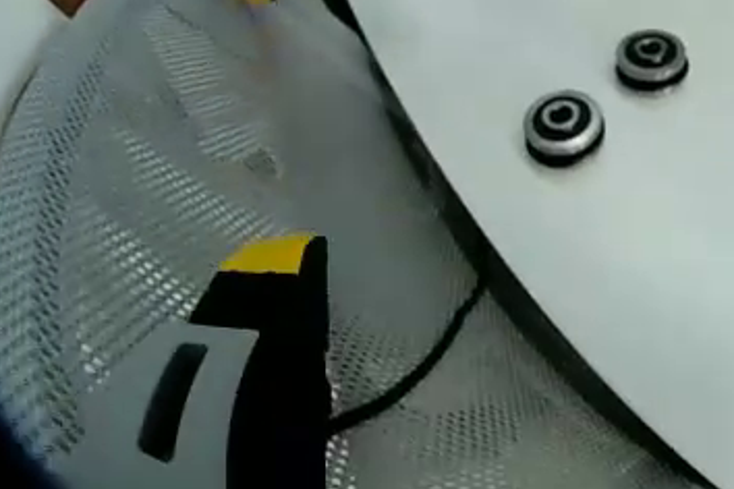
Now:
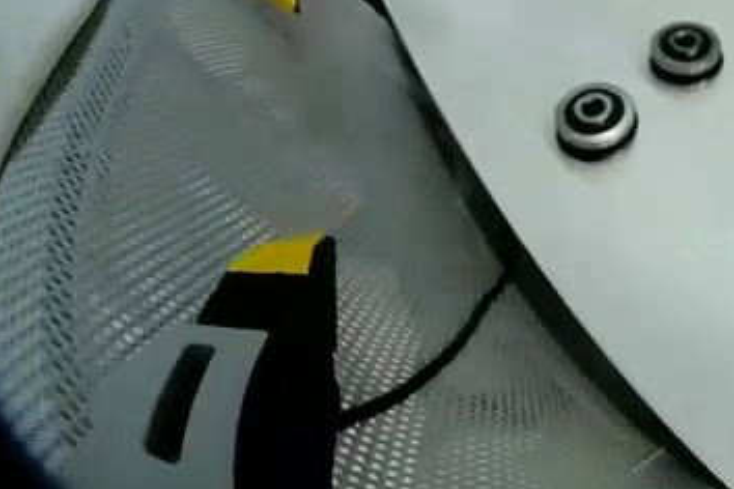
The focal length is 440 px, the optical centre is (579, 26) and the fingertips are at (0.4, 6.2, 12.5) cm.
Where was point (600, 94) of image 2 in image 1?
[567, 101]
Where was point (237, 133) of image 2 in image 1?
[213, 142]
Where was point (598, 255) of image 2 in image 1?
[570, 260]
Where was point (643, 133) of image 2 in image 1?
[611, 139]
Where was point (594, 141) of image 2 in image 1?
[562, 148]
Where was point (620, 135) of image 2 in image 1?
[588, 141]
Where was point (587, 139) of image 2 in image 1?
[556, 146]
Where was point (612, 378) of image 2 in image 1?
[590, 379]
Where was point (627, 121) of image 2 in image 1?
[594, 127]
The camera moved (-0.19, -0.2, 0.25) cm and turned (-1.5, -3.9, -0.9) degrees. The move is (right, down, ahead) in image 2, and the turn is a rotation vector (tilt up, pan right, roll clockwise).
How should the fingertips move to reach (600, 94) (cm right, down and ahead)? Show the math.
Same point in image 1: (567, 101)
Lens distortion: small
Corrected for the turn = (567, 101) rotated by (1.5, 3.9, 0.9) degrees = (596, 89)
Disparity in y = 89 - 94 = -5 px, too small to triangulate
Depth by eye: about 22.9 cm
Right of the camera = (x - centre x) * depth / focal length = (600 - 579) * 22.9 / 440 = 1.1 cm
Down from the camera = (y - centre y) * depth / focal length = (94 - 26) * 22.9 / 440 = 3.5 cm
Offset = (right, down, depth) - fingertips = (1.1, 3.5, 22.9) - (0.4, 6.2, 12.5) = (0.7, -2.7, 10.4) cm
Would closing now pinch that exact spot? no
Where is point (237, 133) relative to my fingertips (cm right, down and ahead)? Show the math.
Same point in image 1: (213, 142)
Lens distortion: too large to triangulate
Depth by eye: about 14.0 cm
Right of the camera: about -14.4 cm
Down from the camera: about 4.5 cm
Offset = (right, down, depth) - fingertips = (-14.4, 4.5, 14.0) - (0.4, 6.2, 12.5) = (-14.8, -1.7, 1.5) cm
Would closing now pinch that exact spot? no
